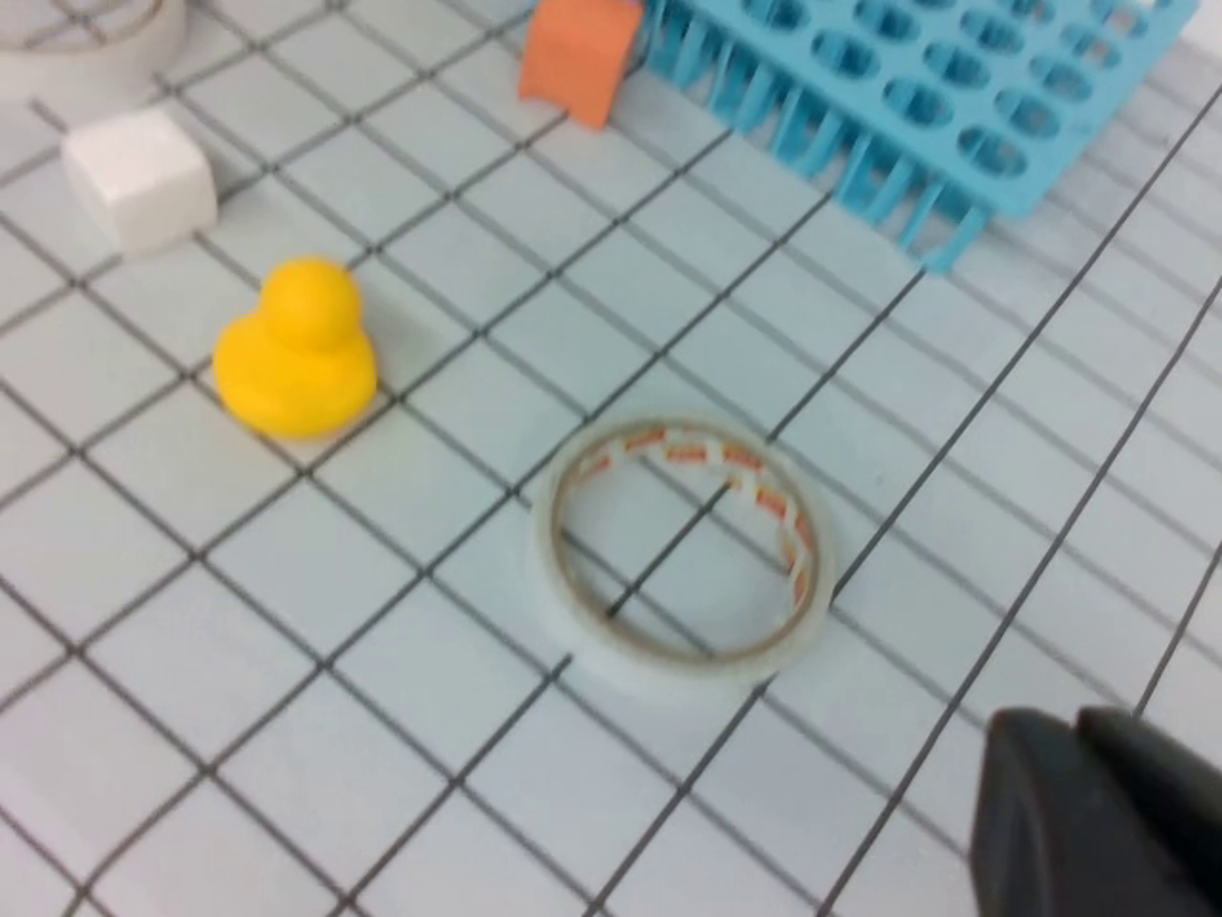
**Question:** In terms of actual size, which is smaller: the cube near (138, 172) or the tape roll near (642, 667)?
[A] the tape roll [B] the cube
**Answer:** B

**Question:** Which horizontal direction in the frame leads the tape roll to the cube near (138, 172)?
[A] right [B] left
**Answer:** B

**Question:** Which direction in the image, down or up, should the tape roll be moved toward the cube near (138, 172)?
[A] up [B] down
**Answer:** A

